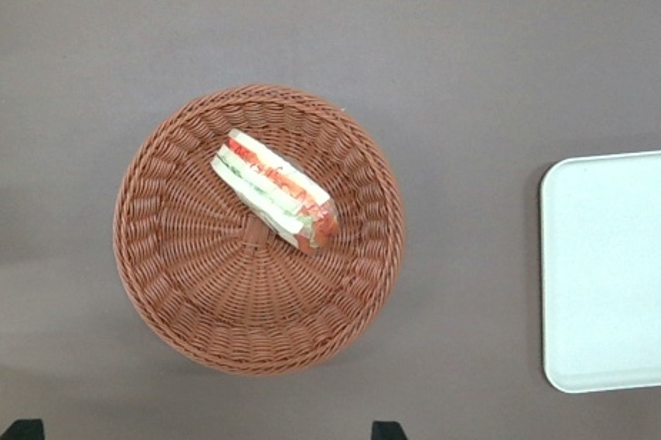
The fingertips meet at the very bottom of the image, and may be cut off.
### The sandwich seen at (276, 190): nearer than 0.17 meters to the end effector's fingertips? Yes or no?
No.

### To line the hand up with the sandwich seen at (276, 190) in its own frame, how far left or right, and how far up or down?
Right: 0.034 meters, up: 0.050 meters.

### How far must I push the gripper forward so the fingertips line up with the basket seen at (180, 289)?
0.439 meters.

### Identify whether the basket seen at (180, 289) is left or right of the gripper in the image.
Left.

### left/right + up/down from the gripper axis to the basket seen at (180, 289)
Left: 0.065 meters, down: 0.062 meters.

